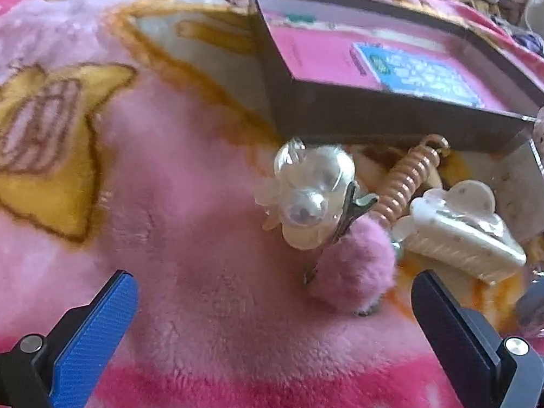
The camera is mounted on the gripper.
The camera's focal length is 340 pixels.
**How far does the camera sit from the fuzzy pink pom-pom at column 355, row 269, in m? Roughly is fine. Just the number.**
0.12

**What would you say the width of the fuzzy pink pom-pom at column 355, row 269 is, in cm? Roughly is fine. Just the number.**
4

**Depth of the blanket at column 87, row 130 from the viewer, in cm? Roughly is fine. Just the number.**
17

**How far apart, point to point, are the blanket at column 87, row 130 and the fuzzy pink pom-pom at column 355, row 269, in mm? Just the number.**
162

